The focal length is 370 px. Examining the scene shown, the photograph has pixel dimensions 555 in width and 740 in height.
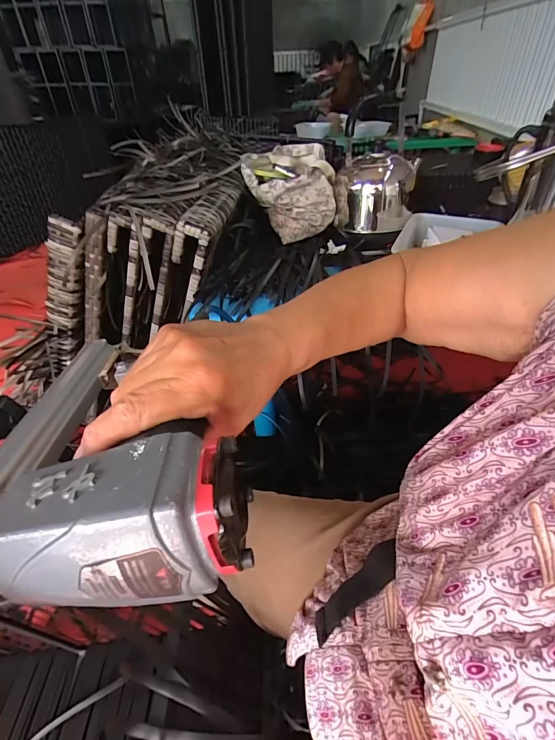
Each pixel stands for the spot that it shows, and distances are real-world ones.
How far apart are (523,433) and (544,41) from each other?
2.178 meters

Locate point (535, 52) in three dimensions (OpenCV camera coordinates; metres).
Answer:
(1.110, -1.368, 1.609)

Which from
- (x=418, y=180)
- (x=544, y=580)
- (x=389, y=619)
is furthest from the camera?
(x=418, y=180)

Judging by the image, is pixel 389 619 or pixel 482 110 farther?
pixel 482 110

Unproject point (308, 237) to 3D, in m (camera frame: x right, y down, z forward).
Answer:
(0.078, -0.337, 0.953)

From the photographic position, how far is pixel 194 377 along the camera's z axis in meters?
0.211

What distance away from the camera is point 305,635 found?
1.132 feet

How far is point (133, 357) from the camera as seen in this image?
345 mm

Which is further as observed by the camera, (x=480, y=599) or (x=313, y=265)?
(x=313, y=265)

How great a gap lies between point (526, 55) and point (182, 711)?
2.481 m

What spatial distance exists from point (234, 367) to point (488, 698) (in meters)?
0.199

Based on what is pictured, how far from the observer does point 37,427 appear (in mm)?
251

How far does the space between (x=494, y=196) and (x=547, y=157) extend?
0.683 feet

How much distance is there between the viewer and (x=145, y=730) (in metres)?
0.302

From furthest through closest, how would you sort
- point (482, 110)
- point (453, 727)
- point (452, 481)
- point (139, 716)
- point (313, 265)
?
1. point (482, 110)
2. point (313, 265)
3. point (139, 716)
4. point (452, 481)
5. point (453, 727)

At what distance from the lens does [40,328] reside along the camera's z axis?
0.928 metres

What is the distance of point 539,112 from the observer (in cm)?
157.2

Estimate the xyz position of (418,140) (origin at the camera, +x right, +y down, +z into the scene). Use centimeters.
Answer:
(87.4, -141.7, 231.1)

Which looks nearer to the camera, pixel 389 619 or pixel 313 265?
pixel 389 619

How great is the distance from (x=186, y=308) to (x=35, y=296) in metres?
1.463

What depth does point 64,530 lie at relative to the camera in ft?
0.469

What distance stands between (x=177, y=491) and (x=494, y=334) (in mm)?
275

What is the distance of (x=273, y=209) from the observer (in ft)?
3.117
